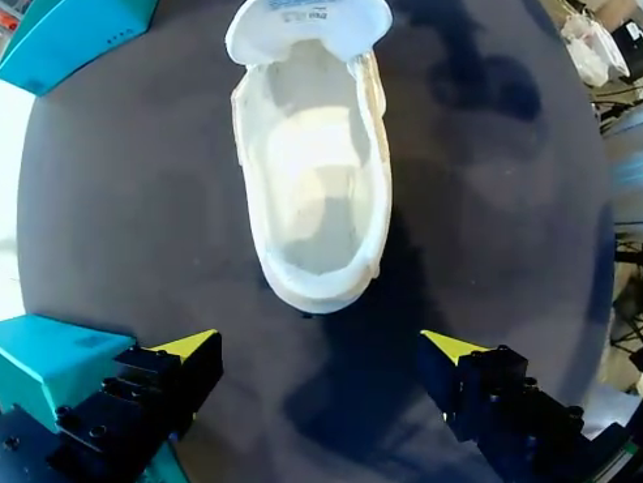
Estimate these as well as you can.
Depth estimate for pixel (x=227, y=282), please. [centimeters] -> The camera is 24.4 centimeters from pixel (x=227, y=282).
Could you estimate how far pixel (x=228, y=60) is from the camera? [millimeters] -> The depth is 240 millimeters.
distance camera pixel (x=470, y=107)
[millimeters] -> Maybe 232 millimeters.
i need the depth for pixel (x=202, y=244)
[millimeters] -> 244 millimeters.
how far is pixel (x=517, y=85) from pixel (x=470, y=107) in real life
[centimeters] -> The distance is about 9.2 centimeters.
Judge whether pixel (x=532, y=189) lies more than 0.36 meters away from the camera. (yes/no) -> no
